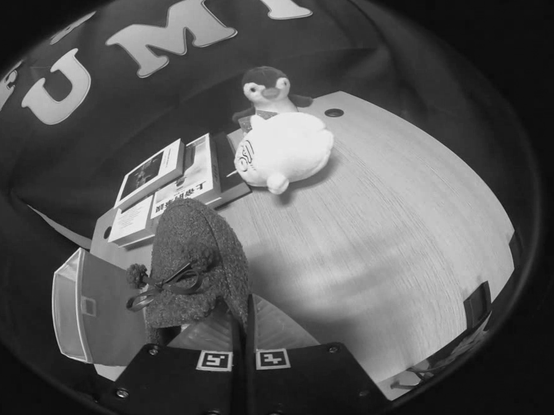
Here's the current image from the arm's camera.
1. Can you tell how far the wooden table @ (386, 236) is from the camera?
Around 27.0 cm.
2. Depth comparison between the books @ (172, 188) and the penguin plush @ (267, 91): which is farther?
Probably the books.
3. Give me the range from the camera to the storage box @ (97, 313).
It's roughly 18.7 cm from the lens.
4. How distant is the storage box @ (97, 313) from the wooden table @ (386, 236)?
They're about 49.2 cm apart.
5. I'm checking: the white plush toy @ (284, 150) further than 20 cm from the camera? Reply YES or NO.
YES
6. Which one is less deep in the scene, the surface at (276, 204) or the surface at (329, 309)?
It's the surface at (329, 309).
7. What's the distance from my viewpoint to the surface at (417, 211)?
About 27.1 cm from the camera.
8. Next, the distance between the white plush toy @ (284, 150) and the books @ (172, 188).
It comes to 25.6 cm.
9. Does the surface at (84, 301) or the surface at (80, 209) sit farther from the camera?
It would be the surface at (80, 209).
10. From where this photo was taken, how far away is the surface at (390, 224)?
It's 27.8 cm away.
